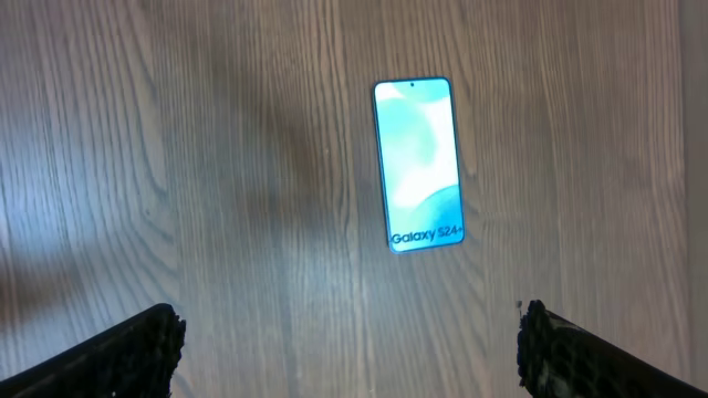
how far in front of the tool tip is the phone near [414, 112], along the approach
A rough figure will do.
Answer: Close to 26 cm.
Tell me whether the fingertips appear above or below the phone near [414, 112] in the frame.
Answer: The fingertips appear below the phone near [414, 112] in the frame.
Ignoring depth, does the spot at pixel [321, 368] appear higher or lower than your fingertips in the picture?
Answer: The spot at pixel [321, 368] is lower in the picture.
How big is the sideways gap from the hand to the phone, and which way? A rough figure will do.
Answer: For the phone: 5 cm to the right.
